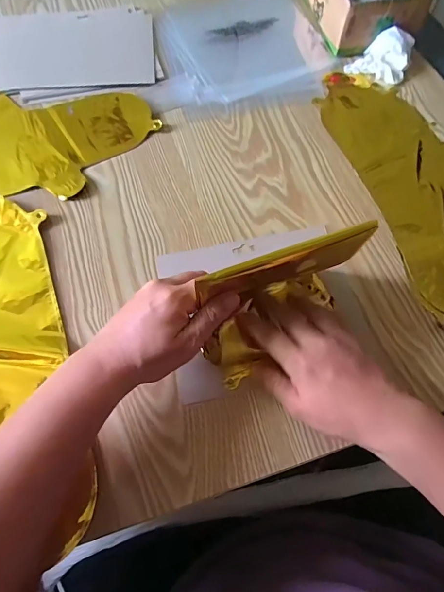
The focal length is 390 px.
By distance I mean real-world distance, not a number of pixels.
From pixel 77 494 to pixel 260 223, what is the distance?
0.322 m

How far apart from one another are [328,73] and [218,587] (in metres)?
0.676

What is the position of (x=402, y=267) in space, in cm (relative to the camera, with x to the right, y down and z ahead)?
(19.6, -3.0, 42.0)

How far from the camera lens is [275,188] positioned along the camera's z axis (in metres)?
0.470

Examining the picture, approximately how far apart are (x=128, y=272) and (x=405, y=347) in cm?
29.2

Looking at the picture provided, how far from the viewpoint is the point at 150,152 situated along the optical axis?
0.497 m

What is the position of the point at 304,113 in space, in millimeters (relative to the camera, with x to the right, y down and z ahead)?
(112, -246, 532)

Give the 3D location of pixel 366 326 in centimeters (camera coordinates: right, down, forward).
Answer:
(14.4, 3.1, 38.5)

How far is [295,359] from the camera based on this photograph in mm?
314

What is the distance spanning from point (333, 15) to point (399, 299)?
0.447m

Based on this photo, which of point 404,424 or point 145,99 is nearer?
point 404,424

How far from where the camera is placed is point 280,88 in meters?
0.556

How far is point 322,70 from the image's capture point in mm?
585

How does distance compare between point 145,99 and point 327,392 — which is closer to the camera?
point 327,392

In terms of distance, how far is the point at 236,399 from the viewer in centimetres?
35.0

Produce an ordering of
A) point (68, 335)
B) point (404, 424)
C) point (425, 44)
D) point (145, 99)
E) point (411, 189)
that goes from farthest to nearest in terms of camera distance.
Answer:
point (425, 44)
point (145, 99)
point (411, 189)
point (68, 335)
point (404, 424)

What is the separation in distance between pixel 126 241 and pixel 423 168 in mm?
372

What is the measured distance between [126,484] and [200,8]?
2.311 ft

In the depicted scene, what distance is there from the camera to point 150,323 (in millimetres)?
286

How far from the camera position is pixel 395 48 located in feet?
1.823

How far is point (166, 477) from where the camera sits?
32.0 centimetres

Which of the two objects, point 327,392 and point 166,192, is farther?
point 166,192

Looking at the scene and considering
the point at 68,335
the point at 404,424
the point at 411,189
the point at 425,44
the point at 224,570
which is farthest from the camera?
the point at 425,44
